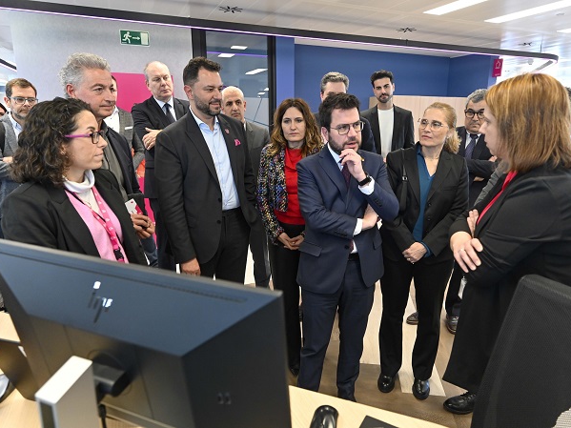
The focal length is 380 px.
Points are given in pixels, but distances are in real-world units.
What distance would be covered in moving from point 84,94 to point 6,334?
1.23 meters

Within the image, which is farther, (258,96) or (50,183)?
(258,96)

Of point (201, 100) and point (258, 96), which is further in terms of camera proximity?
point (258, 96)

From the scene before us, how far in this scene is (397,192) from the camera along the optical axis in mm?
2035

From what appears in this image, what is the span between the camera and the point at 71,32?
5.20 meters

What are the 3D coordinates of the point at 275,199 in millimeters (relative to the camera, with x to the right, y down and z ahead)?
(-55, -85, 2256)

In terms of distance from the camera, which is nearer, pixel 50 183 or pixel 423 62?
pixel 50 183

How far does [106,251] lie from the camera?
1.46m

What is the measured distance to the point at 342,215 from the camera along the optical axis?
1755mm

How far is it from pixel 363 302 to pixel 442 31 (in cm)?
675

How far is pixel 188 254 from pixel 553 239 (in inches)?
64.0

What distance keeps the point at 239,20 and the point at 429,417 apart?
20.1 feet

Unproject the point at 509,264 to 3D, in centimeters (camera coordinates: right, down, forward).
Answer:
(76, 17, 128)

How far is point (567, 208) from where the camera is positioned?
1.16 metres

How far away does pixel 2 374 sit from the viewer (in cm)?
118

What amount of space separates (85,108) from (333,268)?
1247 millimetres

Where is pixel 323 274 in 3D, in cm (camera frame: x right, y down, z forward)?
(18, 29, 182)

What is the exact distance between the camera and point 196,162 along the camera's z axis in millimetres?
2056

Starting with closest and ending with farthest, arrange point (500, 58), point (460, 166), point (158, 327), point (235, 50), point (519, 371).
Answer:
point (158, 327), point (519, 371), point (460, 166), point (235, 50), point (500, 58)

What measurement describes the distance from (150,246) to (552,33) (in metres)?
8.06

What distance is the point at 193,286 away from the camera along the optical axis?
59 centimetres

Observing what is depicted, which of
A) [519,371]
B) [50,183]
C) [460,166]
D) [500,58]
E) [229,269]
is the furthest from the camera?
[500,58]

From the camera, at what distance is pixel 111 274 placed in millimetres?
650
